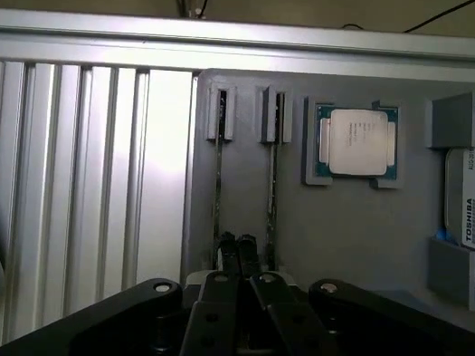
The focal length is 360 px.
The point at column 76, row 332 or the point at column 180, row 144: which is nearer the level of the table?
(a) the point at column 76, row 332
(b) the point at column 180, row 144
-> (b) the point at column 180, row 144
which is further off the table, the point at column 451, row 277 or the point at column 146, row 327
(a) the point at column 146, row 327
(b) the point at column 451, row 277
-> (a) the point at column 146, row 327
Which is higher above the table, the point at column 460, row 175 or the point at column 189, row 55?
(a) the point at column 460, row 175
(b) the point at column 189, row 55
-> (a) the point at column 460, row 175
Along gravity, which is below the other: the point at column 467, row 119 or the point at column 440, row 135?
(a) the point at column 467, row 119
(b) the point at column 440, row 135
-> (b) the point at column 440, row 135
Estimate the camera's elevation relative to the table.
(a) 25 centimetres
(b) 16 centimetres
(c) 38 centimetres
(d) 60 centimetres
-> (a) 25 centimetres
